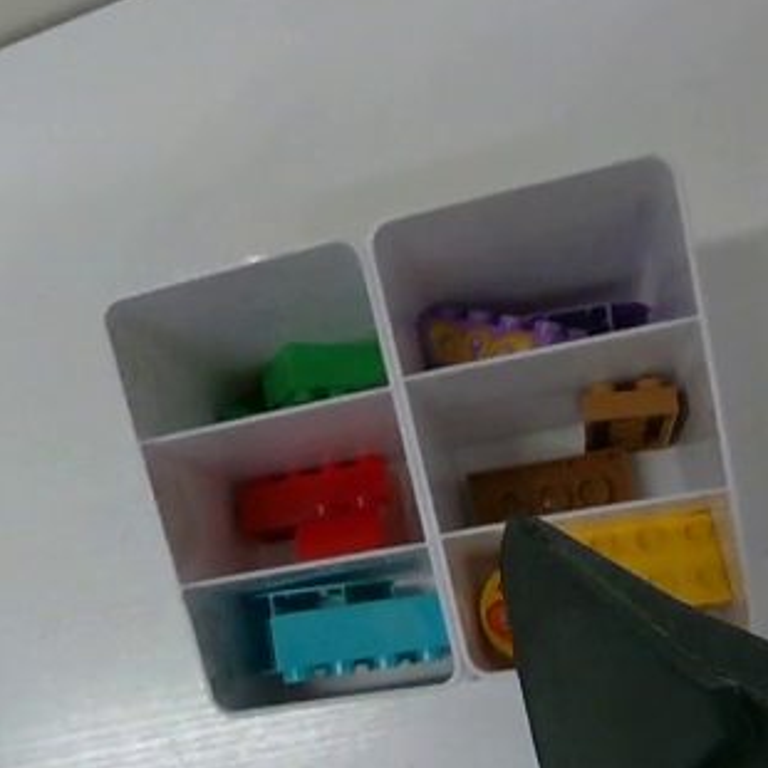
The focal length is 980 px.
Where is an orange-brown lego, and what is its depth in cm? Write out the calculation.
Position in the image: (628, 419)
Opposite edges: (583, 414), (680, 414)
Apparent span = 680 − 583 = 97 px
True span ≈ 3.4 cm
Distance from the camera = focal length × true span ÷ apparent span = 980 × 3.4 ÷ 97 = 34.4 cm
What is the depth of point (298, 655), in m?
0.343
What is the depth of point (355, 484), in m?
0.402
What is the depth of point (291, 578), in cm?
35.8
